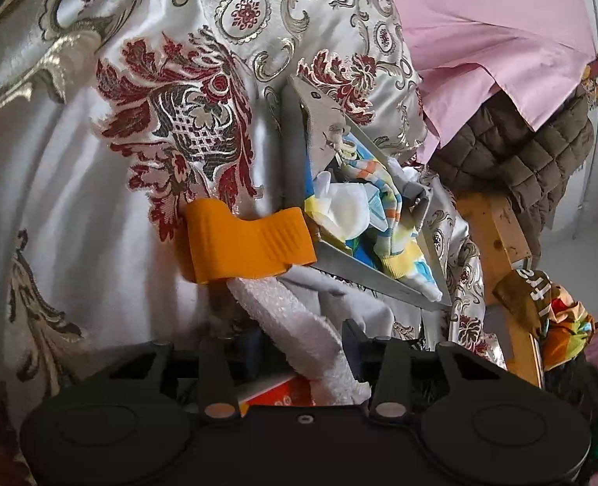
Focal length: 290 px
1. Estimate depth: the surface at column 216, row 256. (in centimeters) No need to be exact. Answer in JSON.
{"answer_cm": 13}
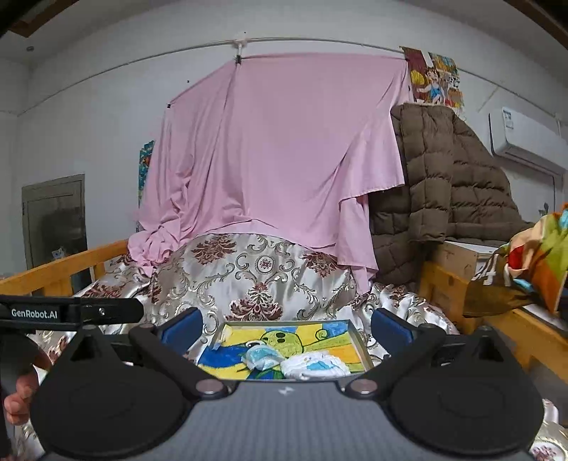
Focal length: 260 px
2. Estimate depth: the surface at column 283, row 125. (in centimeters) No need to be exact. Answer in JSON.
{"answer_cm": 114}
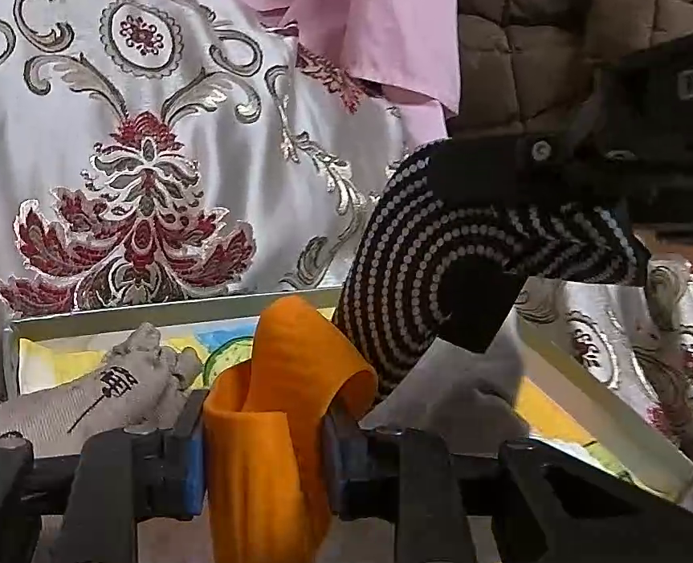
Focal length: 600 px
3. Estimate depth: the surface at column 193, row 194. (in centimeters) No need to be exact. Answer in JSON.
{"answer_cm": 36}
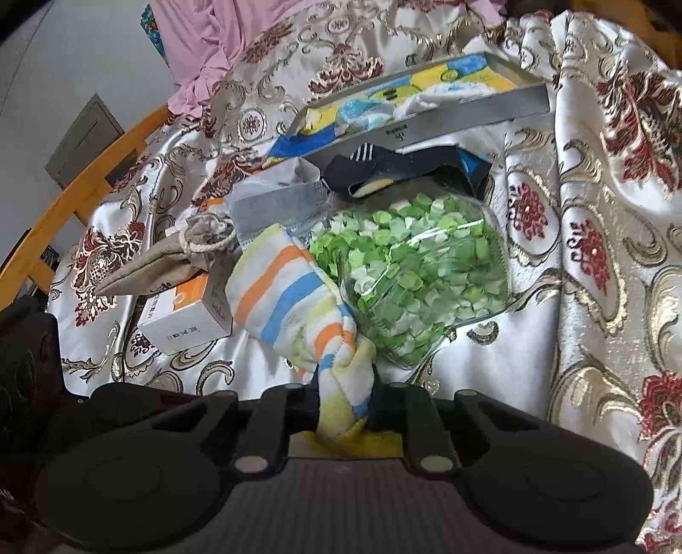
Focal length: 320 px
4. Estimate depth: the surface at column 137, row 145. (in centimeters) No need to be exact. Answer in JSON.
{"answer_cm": 65}
